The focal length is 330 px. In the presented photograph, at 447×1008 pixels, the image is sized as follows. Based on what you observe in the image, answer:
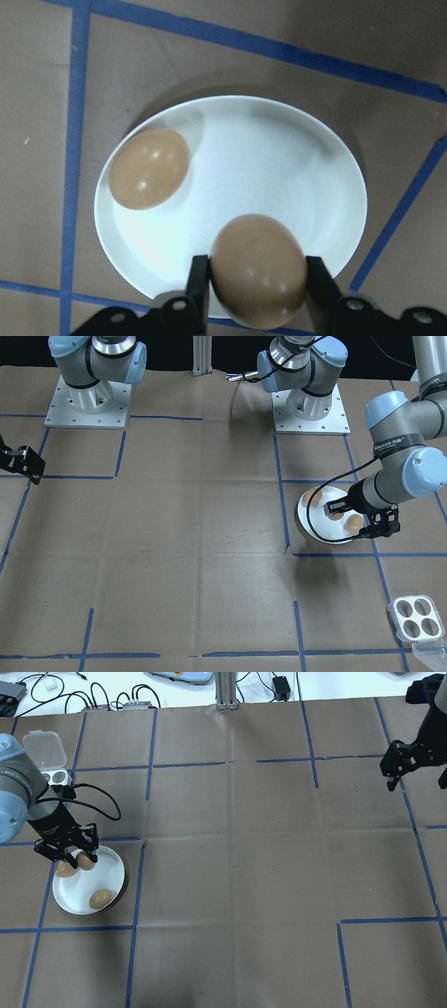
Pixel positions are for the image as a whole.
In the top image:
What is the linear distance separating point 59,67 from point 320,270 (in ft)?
0.60

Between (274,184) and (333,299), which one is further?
(274,184)

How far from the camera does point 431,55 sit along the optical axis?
19.4 cm

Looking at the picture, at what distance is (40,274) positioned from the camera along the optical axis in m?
0.28

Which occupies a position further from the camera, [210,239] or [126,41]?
[210,239]

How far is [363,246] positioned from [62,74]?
24.8 cm

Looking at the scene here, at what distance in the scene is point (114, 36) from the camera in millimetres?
191

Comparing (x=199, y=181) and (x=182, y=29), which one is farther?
(x=199, y=181)

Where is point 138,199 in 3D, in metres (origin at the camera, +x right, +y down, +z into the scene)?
(-0.051, 0.019, 0.197)

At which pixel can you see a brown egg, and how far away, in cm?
(258, 272), 11.7 cm

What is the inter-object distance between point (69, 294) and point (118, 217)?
0.11 m

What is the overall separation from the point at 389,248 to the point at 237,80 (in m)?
0.18

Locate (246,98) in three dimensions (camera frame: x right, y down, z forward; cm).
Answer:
(1.4, -4.1, 19.5)

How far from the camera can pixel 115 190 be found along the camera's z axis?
0.649ft

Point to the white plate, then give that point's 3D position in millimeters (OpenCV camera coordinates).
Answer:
[280, 162], at (38, -4, 221)

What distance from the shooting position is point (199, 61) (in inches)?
7.73

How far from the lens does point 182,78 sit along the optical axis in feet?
0.66

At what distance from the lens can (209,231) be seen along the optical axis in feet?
0.81

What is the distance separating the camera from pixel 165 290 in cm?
26.7
